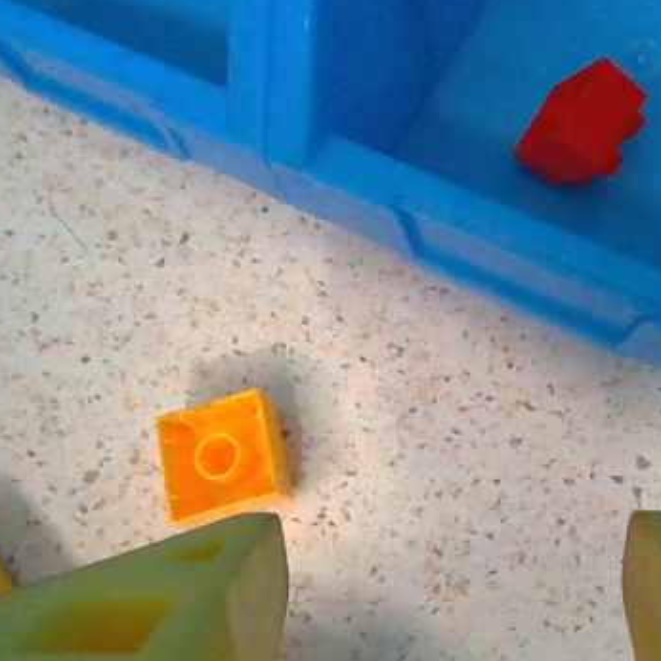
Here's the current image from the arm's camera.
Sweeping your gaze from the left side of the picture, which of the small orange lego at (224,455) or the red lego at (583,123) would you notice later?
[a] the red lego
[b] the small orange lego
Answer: a
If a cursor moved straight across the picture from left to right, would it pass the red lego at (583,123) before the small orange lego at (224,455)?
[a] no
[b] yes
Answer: a
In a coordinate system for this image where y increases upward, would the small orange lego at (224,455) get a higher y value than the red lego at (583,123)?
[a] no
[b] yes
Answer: a
